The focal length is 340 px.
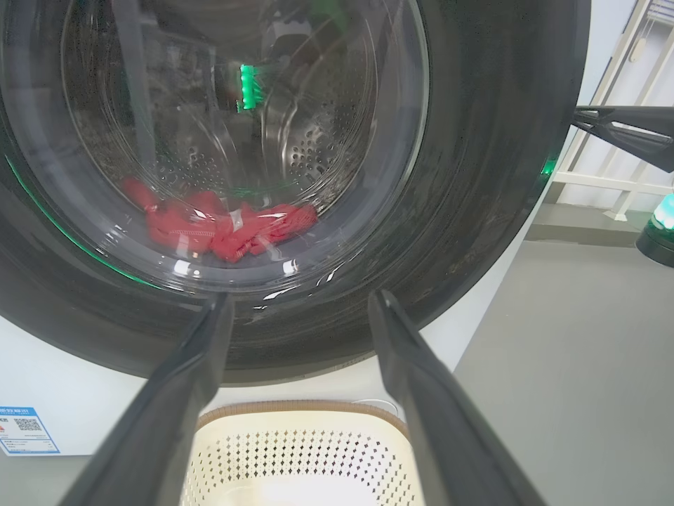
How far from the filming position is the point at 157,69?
28.4 centimetres

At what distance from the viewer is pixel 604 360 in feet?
2.84

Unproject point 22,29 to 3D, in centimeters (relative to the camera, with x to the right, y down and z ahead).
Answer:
(-21.2, -15.3, 20.7)

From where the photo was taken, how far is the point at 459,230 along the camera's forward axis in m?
0.30

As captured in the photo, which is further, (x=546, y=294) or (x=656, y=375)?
(x=546, y=294)

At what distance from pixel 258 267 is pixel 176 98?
0.18 m

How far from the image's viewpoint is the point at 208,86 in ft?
0.99

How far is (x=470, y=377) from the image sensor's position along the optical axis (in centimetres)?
73.5

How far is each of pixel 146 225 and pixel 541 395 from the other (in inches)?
31.59

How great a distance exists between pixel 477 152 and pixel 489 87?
0.146ft

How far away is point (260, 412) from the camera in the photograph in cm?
41.7

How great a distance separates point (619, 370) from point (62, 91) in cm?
114.4

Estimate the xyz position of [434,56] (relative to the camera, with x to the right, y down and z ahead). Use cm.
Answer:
(6.6, -13.4, 24.5)

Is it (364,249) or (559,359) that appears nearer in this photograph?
(364,249)

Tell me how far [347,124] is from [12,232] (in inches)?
11.40

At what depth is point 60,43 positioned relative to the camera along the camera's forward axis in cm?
23.9

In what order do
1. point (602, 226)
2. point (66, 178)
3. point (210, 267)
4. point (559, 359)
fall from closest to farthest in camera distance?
point (66, 178) < point (210, 267) < point (559, 359) < point (602, 226)

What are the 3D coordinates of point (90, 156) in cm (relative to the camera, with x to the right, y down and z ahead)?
(-24.0, -9.5, 31.0)

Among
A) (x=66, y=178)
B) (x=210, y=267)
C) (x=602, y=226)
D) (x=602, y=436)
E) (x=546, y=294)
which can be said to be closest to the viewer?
(x=66, y=178)

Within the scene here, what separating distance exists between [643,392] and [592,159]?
110.3 centimetres

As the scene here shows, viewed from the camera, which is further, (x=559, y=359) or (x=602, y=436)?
(x=559, y=359)

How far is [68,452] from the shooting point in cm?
41.0

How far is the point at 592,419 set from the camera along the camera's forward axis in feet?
2.28
